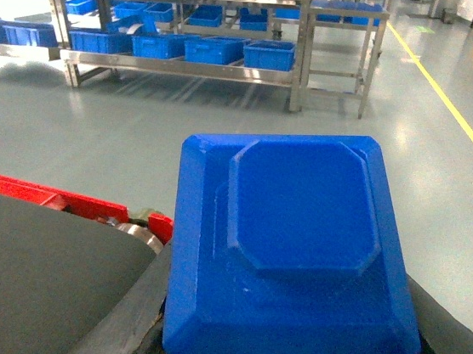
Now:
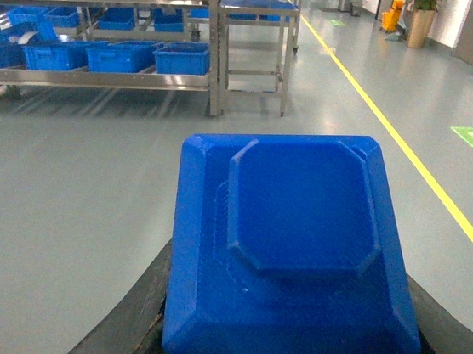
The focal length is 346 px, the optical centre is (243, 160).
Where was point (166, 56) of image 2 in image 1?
[255, 51]
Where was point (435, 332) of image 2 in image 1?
on the gripper
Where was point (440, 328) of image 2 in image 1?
on the gripper
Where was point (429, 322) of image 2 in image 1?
on the gripper
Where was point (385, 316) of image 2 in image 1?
on the gripper
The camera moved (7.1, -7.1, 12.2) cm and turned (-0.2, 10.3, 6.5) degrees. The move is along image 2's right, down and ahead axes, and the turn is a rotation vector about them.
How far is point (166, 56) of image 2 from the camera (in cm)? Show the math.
Same point in image 1: (255, 51)
Lens distortion: small
Corrected for the turn = (255, 51) rotated by (0.2, -10.3, -6.5) degrees = (180, 51)
Parallax in x = 180 - 166 = 14 px
Pixels from centre = 180 - 243 = -63 px
Depth = (focal length * move right - pixels from centre * move ahead) / parallax = (346 * 7.1 - (-63) * 12.2) / 14 = (2456.6 - (-768.6)) / 14 = 3225.2 / 14 = 230.4 cm
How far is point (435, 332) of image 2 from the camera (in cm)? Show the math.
Same point in image 1: it moves with the camera, so can't triangulate
Estimated depth ≈ 6.4 cm
